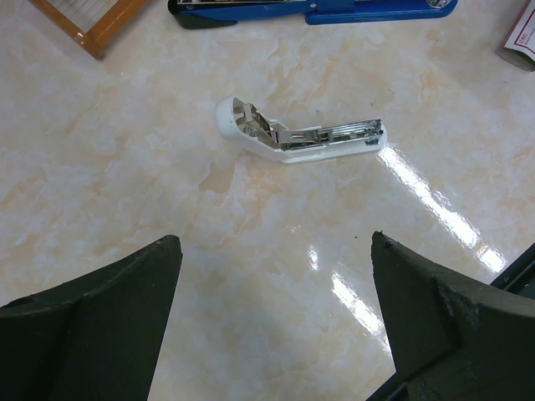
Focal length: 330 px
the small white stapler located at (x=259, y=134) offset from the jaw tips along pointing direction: 0.116 metres
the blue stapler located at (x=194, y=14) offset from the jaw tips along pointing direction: 0.270 metres
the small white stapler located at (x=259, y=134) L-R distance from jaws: Left by 0.011 metres
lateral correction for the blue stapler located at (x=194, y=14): Left by 0.081 metres
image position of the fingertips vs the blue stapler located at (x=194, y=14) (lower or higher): Lower
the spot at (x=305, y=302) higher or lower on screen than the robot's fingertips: Lower
